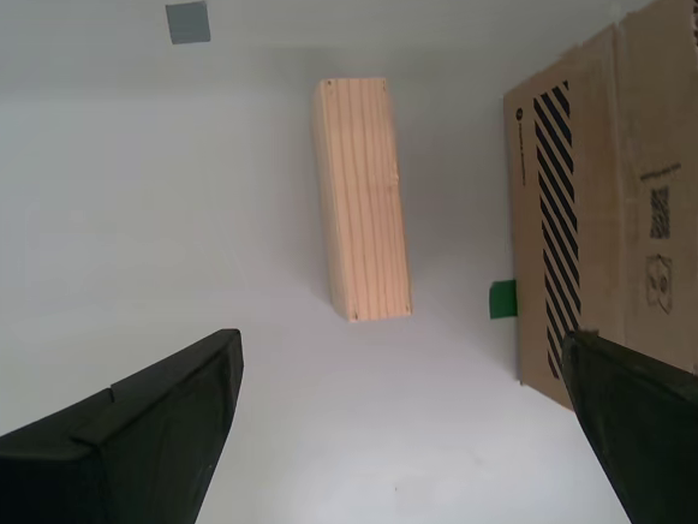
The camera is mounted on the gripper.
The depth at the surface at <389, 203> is 24.7 centimetres.
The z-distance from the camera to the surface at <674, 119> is 15.8 centimetres.
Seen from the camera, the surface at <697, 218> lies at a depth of 14.6 centimetres.
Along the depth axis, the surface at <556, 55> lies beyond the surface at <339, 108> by 8.0 centimetres.
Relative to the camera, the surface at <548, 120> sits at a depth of 26.7 centimetres.
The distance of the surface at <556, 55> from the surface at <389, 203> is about 18.1 centimetres.
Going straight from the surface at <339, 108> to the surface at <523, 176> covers 13.1 centimetres.
